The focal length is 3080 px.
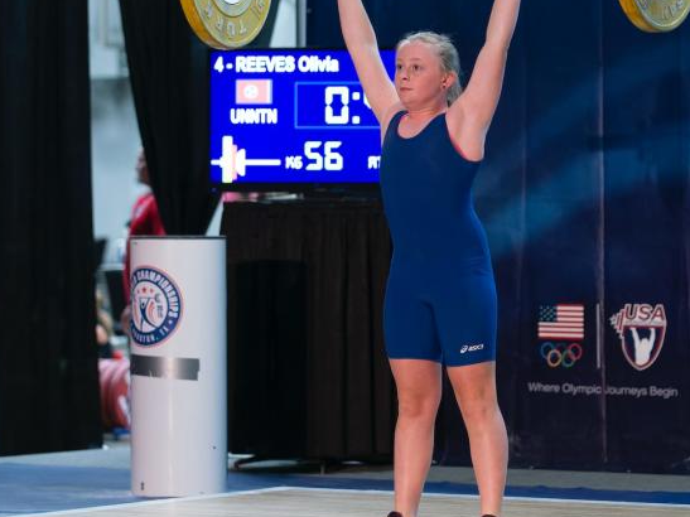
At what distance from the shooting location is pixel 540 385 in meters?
10.6

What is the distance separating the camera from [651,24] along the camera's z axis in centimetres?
773

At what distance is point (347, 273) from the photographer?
1077cm

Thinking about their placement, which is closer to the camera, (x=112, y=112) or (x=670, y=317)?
(x=670, y=317)

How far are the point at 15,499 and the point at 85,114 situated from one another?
9.24 feet

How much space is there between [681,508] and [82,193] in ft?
13.0

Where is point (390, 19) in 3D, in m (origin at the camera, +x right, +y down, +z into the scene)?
(0.16, -0.86, 11.08)

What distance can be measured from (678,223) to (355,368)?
4.21 ft

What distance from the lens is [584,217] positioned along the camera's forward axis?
34.5 feet

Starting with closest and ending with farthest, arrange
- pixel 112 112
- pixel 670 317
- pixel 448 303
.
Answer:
pixel 448 303, pixel 670 317, pixel 112 112

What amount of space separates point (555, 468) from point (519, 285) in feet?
2.13

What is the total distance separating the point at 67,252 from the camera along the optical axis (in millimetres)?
12033

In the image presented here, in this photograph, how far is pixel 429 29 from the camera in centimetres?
1094

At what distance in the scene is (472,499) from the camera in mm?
9222

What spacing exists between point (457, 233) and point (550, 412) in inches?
150

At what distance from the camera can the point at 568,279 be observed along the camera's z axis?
1054 centimetres

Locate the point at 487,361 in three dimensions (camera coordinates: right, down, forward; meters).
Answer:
(0.32, 0.23, 6.93)

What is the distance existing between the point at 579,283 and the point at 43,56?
8.59 ft

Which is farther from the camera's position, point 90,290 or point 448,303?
point 90,290

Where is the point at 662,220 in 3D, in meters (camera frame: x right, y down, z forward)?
(1.06, -0.13, 10.27)

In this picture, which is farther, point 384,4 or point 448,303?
point 384,4

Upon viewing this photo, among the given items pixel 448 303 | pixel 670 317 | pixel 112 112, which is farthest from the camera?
pixel 112 112

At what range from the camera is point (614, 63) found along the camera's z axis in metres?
10.4
